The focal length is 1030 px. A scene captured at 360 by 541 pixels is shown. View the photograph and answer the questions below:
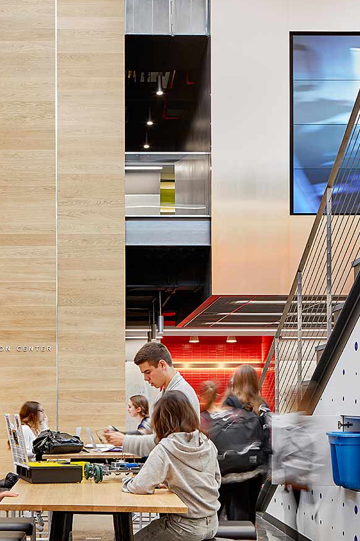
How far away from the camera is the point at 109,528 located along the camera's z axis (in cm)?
959

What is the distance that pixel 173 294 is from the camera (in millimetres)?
19281

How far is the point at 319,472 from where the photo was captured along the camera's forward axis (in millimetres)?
7566

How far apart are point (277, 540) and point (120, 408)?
271cm

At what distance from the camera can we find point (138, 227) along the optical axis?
12.3 m

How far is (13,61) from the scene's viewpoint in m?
11.4

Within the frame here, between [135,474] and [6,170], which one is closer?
[135,474]

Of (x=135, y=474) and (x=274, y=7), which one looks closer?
(x=135, y=474)

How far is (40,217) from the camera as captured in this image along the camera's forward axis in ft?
37.6

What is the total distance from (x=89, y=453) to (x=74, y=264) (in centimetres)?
464

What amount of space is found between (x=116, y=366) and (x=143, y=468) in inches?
254

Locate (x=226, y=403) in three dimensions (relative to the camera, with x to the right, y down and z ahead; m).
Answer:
(0.31, 0.89, 7.20)

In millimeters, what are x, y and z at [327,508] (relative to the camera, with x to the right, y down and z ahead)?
(1087, 1745, 8059)

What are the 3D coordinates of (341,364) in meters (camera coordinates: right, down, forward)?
(1.18, 0.68, 7.88)

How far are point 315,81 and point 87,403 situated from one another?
4531 millimetres

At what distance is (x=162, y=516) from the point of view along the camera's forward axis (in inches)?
214

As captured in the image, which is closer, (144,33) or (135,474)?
(135,474)

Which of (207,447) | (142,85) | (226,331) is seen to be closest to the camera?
(207,447)

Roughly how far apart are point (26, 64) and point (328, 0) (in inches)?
143

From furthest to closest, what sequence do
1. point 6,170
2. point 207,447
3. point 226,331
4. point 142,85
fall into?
point 226,331
point 142,85
point 6,170
point 207,447

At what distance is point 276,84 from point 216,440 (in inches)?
242

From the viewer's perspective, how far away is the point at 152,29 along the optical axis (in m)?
12.1

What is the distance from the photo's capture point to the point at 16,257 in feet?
37.5
